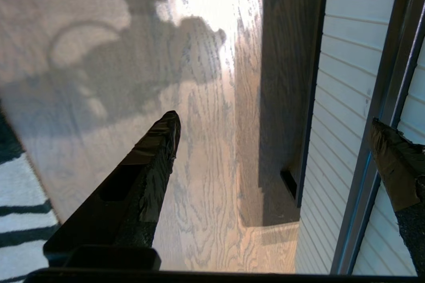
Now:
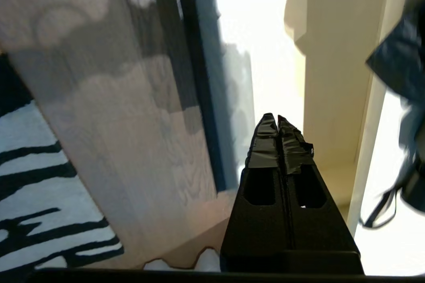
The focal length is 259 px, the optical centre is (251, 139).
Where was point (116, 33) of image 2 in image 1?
[136, 84]
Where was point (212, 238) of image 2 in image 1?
out of view
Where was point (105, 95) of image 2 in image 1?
[113, 152]
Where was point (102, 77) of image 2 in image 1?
[112, 132]
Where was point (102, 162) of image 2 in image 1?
hidden
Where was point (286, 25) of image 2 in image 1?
hidden
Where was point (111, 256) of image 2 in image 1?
out of view
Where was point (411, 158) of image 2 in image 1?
out of view
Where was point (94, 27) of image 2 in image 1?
[110, 76]
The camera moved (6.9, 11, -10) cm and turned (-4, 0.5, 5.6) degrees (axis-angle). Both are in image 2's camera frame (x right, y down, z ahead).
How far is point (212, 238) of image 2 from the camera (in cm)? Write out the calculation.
Same point in image 1: out of view, so can't triangulate
Depth by eye ≈ 87.4 cm
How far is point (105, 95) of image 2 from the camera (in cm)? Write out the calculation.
Same point in image 1: (113, 152)
Lens distortion: small
Without the rotation = (113, 152) rotated by (4, -0.5, -5.6) degrees = (112, 147)
Disparity in y = 147 - 95 = 52 px
Pixels from centre = 147 - 139 = 8 px
Depth = (focal length · move down - pixels from centre · move ahead) / disparity = (259 · 11 - 8 · (-10)) / 52 = (2849 - (-80)) / 52 = 2929 / 52 = 56.3 cm
